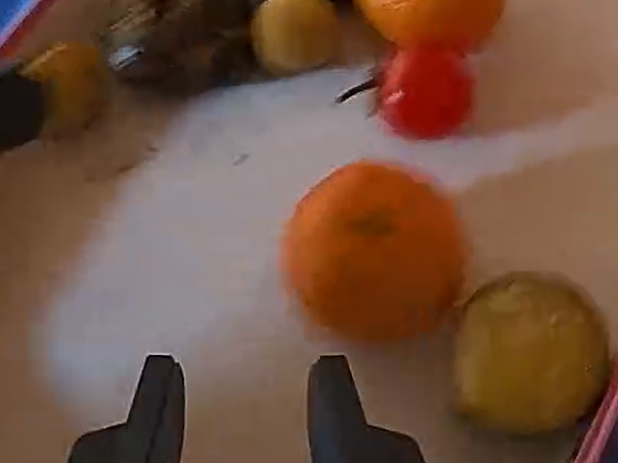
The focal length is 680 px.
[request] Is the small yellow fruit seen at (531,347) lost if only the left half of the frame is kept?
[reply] yes
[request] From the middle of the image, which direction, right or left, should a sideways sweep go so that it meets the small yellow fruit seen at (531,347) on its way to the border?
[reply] right
